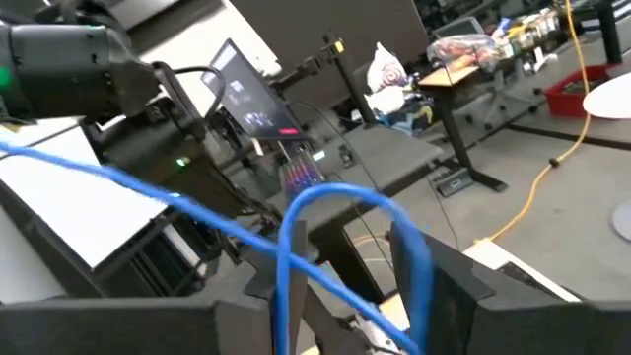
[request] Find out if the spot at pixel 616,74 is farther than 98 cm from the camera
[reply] yes
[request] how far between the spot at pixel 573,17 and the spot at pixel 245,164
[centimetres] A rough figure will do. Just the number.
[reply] 289
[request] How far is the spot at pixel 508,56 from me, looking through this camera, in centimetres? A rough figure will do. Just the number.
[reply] 187
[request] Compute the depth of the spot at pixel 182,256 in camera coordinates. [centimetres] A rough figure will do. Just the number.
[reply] 298
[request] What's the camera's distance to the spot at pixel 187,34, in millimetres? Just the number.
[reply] 2820
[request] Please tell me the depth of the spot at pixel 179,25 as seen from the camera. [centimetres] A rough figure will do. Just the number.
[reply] 279
